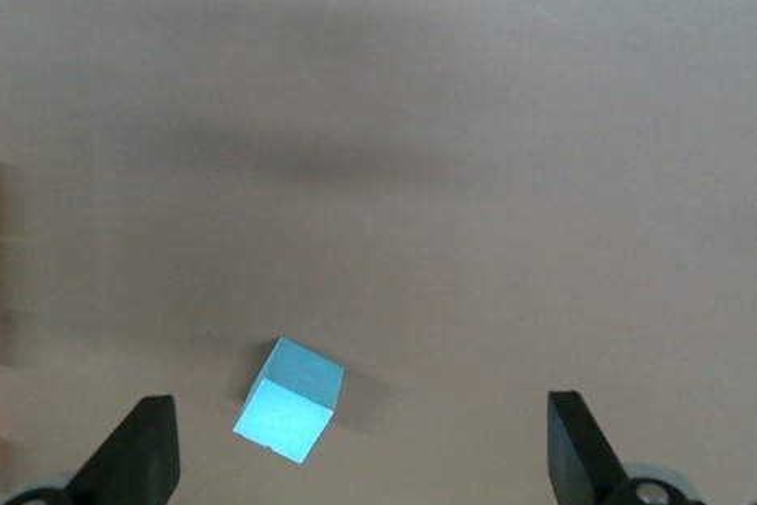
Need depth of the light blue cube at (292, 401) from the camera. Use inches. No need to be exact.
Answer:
19 in
